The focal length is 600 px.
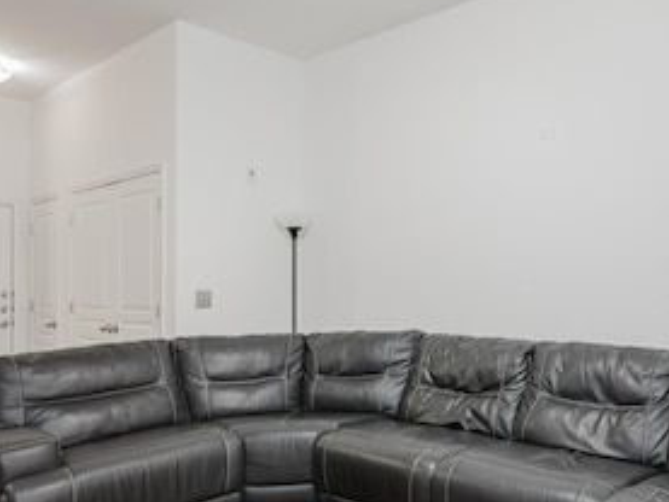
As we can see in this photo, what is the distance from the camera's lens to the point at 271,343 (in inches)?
156

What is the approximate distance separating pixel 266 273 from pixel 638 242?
2.81 m

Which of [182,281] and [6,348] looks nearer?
[182,281]

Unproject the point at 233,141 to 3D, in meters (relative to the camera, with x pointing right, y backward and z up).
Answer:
(-0.66, -4.66, 0.77)

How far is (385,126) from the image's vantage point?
4.35 metres

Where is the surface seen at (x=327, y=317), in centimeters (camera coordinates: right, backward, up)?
(-1, -469, -52)

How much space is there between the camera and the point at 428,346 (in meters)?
3.51

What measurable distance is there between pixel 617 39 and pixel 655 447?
211 cm

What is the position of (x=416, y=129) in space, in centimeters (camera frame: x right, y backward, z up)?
(60, -413, 81)

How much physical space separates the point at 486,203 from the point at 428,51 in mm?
1147

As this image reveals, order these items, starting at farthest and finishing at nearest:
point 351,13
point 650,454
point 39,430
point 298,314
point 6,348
1. point 6,348
2. point 298,314
3. point 351,13
4. point 39,430
5. point 650,454

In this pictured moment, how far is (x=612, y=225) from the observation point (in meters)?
3.00

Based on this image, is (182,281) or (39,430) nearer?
(39,430)

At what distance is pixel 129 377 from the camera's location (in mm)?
3537

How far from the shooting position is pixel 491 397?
299 cm

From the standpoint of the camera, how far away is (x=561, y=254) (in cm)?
323

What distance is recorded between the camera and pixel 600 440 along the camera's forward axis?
2.45 meters

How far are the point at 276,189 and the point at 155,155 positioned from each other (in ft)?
2.79

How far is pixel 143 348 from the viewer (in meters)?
3.70

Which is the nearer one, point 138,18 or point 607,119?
point 607,119

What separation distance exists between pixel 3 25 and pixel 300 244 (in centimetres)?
239

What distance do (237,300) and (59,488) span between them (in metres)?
2.09

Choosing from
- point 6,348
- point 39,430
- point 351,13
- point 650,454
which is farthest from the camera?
point 6,348
